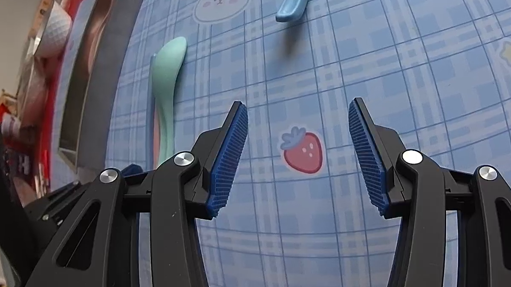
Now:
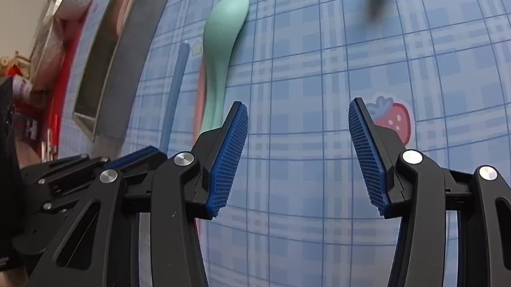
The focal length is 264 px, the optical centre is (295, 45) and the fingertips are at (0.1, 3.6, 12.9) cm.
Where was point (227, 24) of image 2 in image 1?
[168, 66]
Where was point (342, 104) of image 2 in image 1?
[264, 135]
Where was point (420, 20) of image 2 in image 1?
[330, 52]
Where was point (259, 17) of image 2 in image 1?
[198, 57]
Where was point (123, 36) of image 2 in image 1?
[92, 77]
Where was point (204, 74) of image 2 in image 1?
[155, 112]
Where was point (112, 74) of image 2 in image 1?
[86, 111]
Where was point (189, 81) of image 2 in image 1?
[146, 117]
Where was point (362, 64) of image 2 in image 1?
[279, 97]
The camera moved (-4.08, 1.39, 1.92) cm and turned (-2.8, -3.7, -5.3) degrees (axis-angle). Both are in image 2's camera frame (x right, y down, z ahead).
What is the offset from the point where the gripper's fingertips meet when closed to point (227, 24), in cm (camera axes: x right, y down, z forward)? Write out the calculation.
Match in image 1: (168, 66)
Lens distortion: too large to triangulate
Depth by eye ≈ 19.4 cm
Right of the camera = (x - centre x) · depth / focal length = (227 - 295) · 19.4 / 264 = -5.0 cm
Down from the camera = (y - centre y) · depth / focal length = (24 - 45) · 19.4 / 264 = -1.5 cm
From the fingertips = (right, down, depth) - fingertips = (-5.0, -1.5, 19.4) - (0.1, 3.6, 12.9) = (-5.1, -5.1, 6.5) cm
Between the fingers? no
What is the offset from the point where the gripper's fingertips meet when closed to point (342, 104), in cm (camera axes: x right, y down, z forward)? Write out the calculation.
Match in image 1: (264, 135)
Lens distortion: small
Without the rotation = (264, 135) rotated by (2.8, 3.7, 5.3) degrees = (274, 118)
Disparity in x = 274 - 342 = -68 px
Pixels from centre = 274 - 295 = -21 px
Depth = (focal length · move right - pixels from centre · move ahead) / disparity = (264 · (-4.08) - (-21) · 1.92) / (-68) = (-1077.12 - (-40.32)) / (-68) = -1036.8 / (-68) = 15.2 cm
Right of the camera = (x - centre x) · depth / focal length = (342 - 295) · 15.2 / 264 = 2.7 cm
Down from the camera = (y - centre y) · depth / focal length = (104 - 45) · 15.2 / 264 = 3.4 cm
From the fingertips = (right, down, depth) - fingertips = (2.7, 3.4, 15.2) - (0.1, 3.6, 12.9) = (2.6, -0.2, 2.3) cm
Between the fingers? no
